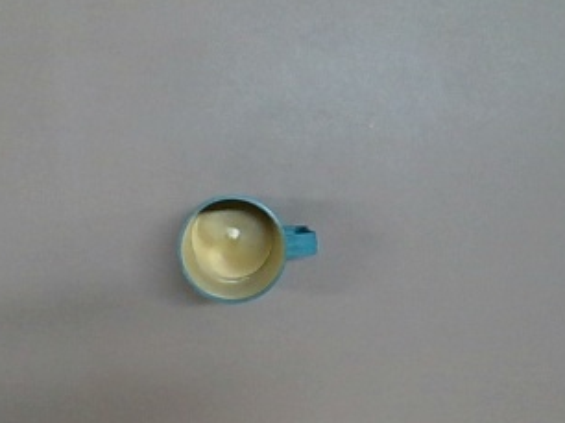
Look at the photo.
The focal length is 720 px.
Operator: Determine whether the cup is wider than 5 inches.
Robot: No
